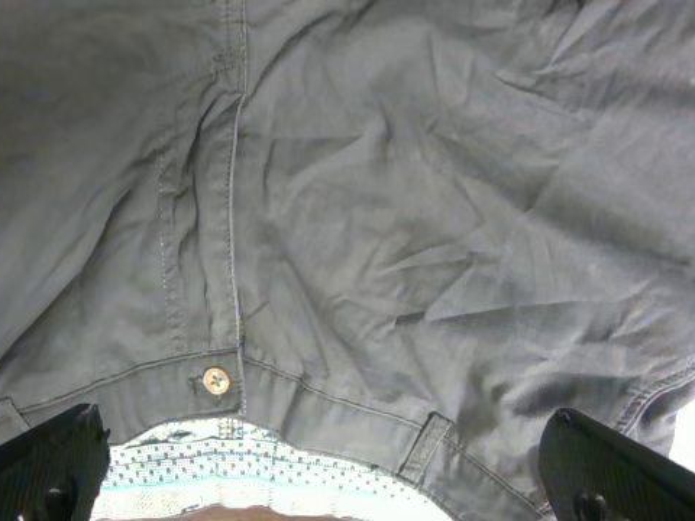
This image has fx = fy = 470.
Tell me if the tool tip is pointed at the small pale button at (216, 378) with no more than 0.05 m of miss. Write 1 for yes and 0 for no.

0

how far forward along the gripper's pointing direction is the small pale button at (216, 378) relative to the finger tips
I need it in metres. Number only.

0.145

